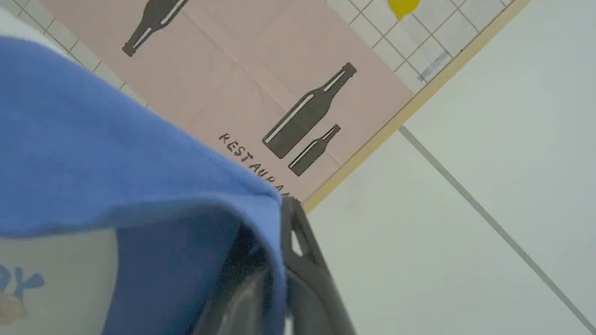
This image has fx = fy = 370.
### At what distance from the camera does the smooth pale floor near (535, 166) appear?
60.4 centimeters

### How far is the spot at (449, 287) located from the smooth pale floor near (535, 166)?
22.8 centimeters

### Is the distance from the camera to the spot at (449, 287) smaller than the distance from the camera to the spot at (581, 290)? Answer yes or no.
Yes

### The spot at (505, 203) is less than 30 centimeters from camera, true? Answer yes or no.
No

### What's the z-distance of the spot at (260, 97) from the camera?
59.7 centimeters

